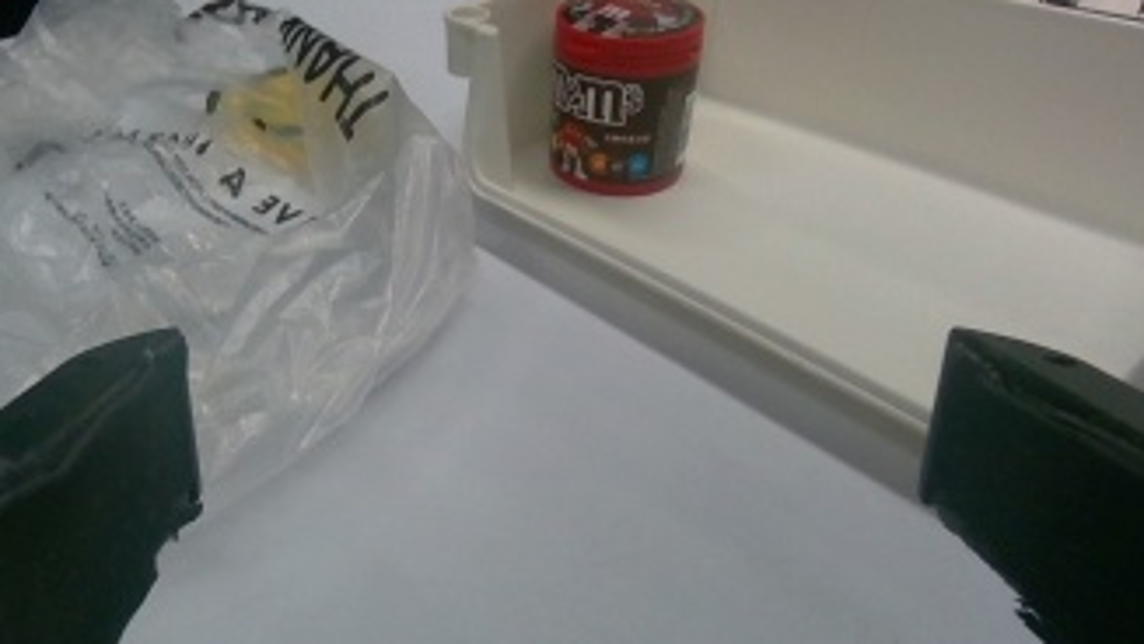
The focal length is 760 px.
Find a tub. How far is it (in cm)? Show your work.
Pixel: (627, 89)
Opposite edges: (555, 90), (691, 95)
Size in the image = √((691 - 555)² + (95 - 90)²) = 136 px
True size ≈ 5.8 cm
Distance from the camera = focal length · true size / size in the image = 760 · 5.8 / 136 = 32.4 cm
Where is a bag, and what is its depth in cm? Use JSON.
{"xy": [99, 222], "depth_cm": 31.9}
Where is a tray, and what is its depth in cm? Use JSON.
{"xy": [869, 400], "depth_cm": 23.2}
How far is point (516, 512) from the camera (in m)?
0.218
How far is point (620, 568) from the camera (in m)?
0.206
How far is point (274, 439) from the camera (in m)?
0.202
